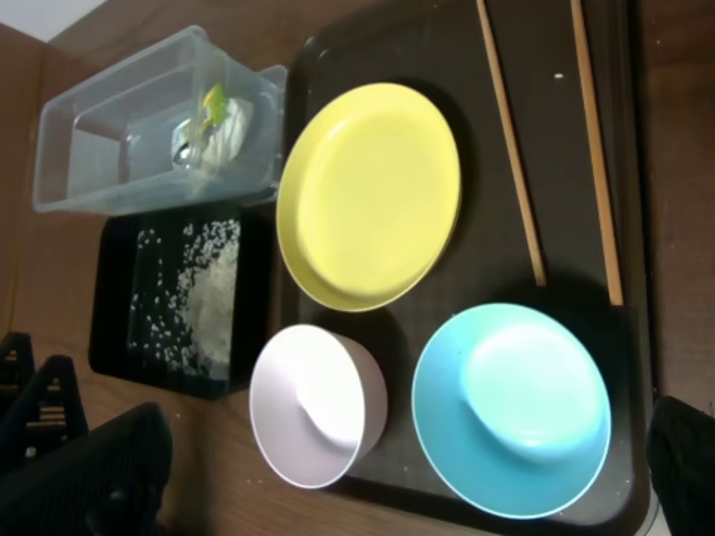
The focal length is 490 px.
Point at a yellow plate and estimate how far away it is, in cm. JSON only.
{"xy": [368, 195], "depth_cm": 40.4}
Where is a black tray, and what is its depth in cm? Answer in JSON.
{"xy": [408, 43], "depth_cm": 39.8}
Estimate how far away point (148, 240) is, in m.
0.593
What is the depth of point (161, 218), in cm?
57.4
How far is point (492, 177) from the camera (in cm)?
34.4
